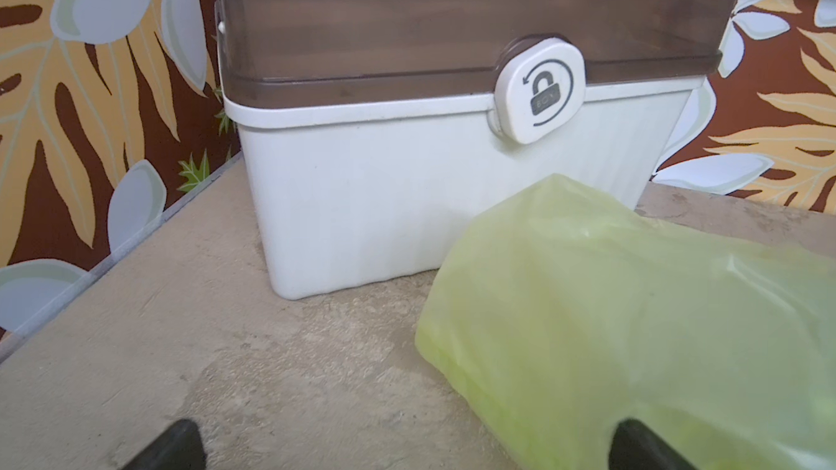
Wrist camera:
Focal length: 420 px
how to center the jaws on the white storage box located at column 460, row 100? left or right, up or down, how much
In centimeters, please. Answer in a sentence. Move 2.9 cm right and 3.5 cm up to align with the white storage box located at column 460, row 100.
In the direction the fingers point, how far is the white storage box located at column 460, row 100 ahead of the jaws (centimeters)? Tell me briefly. 16.3 cm from the fingertips.
